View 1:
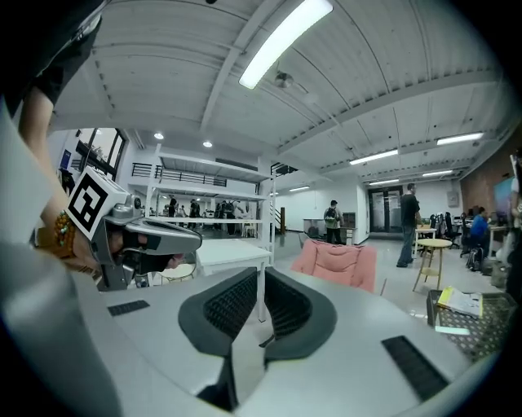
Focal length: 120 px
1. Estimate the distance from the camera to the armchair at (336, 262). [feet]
3.0ft.
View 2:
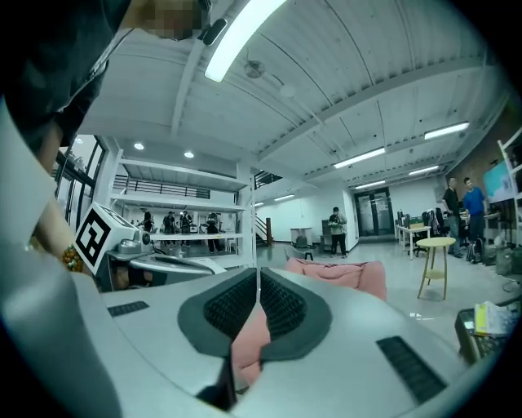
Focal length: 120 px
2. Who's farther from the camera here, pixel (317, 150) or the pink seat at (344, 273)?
Pixel (317, 150).
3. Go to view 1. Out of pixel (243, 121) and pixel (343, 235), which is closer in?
Pixel (243, 121).
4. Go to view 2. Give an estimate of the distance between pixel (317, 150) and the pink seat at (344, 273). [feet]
9.9ft.
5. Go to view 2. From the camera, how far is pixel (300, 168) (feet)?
12.6ft.
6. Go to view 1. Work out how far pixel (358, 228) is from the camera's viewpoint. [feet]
13.3ft.
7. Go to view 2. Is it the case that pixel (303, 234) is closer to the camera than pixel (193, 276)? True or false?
False.
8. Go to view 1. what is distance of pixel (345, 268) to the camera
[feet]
2.8ft.
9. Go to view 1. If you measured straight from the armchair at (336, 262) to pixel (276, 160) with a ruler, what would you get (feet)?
9.9ft.
